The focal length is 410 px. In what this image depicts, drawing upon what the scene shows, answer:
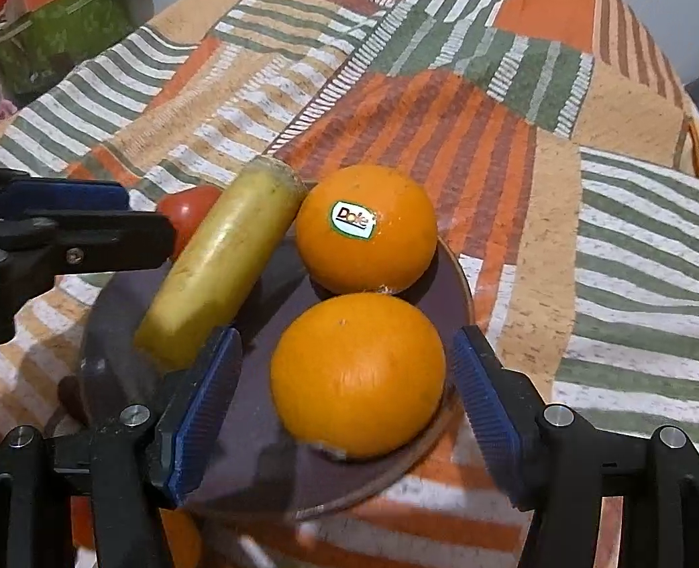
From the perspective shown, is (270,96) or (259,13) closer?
(270,96)

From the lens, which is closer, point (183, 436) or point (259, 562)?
point (183, 436)

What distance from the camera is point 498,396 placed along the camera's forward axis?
0.276 ft

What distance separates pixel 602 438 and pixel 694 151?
428mm

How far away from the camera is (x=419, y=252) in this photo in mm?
177

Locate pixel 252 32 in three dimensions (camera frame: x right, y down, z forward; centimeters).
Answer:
(-10.7, -27.2, 38.3)

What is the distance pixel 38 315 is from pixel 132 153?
0.512 feet

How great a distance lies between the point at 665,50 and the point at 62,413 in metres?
1.625

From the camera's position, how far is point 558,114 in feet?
1.028

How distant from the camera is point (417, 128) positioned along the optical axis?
0.292 metres

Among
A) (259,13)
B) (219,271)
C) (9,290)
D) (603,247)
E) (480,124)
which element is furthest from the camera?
(259,13)

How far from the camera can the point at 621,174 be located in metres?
0.237

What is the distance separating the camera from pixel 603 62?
319 millimetres

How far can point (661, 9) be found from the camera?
79.9 cm

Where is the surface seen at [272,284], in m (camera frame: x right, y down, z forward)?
(-0.041, 0.000, 0.219)

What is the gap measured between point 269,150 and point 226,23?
230 millimetres

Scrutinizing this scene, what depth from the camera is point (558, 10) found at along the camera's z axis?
1.218 ft

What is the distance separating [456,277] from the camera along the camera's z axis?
19.4 centimetres

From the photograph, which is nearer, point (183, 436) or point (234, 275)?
point (183, 436)

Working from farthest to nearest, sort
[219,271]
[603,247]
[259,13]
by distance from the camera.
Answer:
[259,13]
[603,247]
[219,271]

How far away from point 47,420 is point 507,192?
0.979 ft

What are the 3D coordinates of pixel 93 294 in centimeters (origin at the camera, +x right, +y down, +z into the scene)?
(-15.7, 1.1, 22.1)

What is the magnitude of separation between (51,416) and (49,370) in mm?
29
